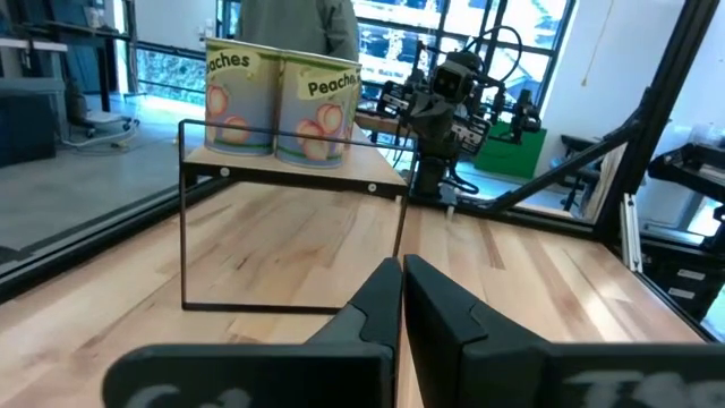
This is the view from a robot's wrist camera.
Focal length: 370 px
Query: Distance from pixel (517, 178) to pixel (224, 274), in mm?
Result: It's about 3862mm.
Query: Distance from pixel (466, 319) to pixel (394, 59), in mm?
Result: It's about 3984mm.
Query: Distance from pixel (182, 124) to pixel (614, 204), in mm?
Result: It's about 744mm.
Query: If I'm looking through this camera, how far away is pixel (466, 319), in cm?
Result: Estimated at 6.7cm.
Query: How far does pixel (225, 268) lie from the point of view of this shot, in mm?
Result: 426mm, roughly.
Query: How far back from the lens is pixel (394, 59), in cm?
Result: Around 373.5cm.
